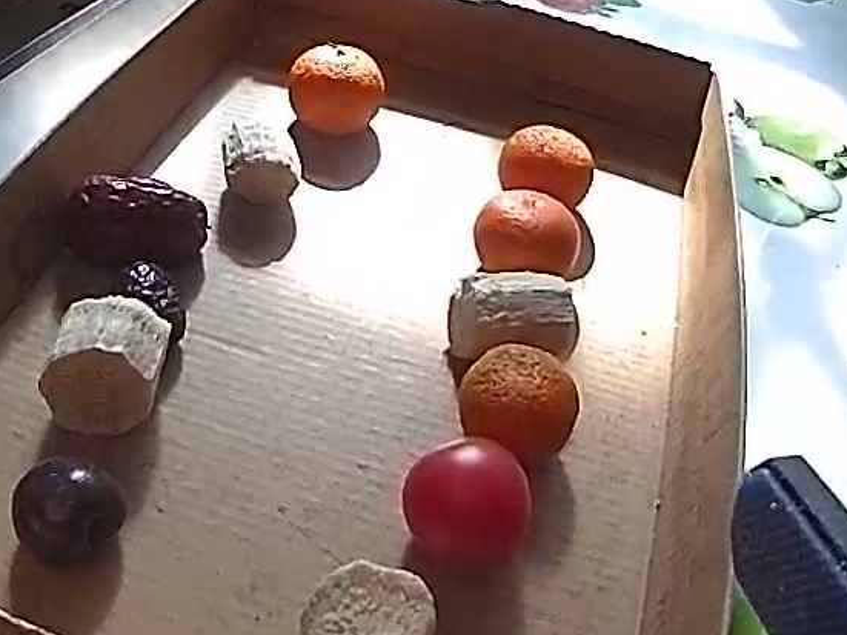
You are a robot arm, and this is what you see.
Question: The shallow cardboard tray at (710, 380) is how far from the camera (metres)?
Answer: 0.242 m

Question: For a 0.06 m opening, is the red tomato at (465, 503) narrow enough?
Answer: Yes

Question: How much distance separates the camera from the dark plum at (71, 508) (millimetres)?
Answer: 198 mm

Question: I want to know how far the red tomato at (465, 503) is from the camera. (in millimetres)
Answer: 201 mm

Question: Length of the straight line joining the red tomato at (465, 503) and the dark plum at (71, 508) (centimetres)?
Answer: 8.8 cm

